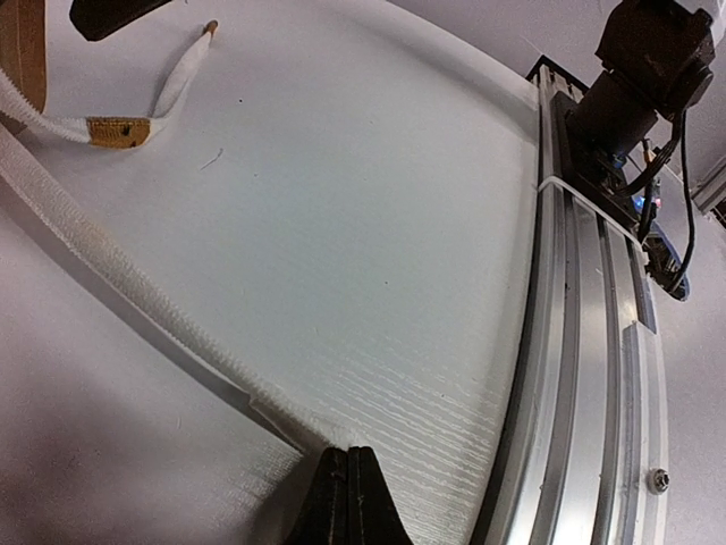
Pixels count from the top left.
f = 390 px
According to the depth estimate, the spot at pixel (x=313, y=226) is 15 cm from the camera.
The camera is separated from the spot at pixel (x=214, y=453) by 9 cm.
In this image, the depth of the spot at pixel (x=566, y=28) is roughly 36 cm.
